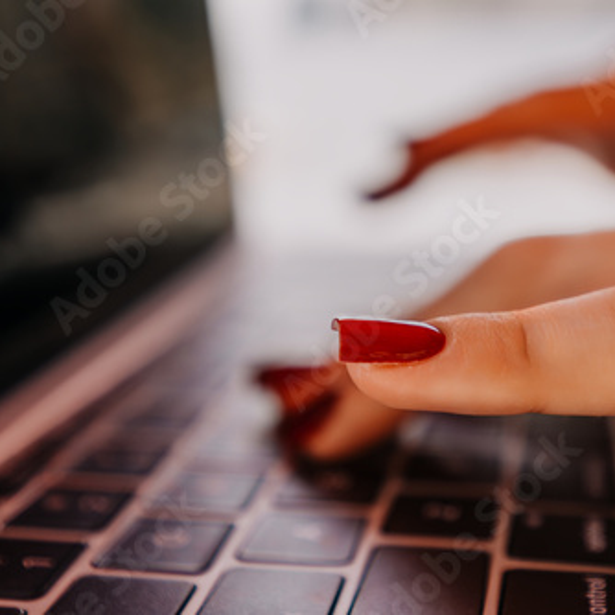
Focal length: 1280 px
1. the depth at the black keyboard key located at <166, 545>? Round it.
16 cm.
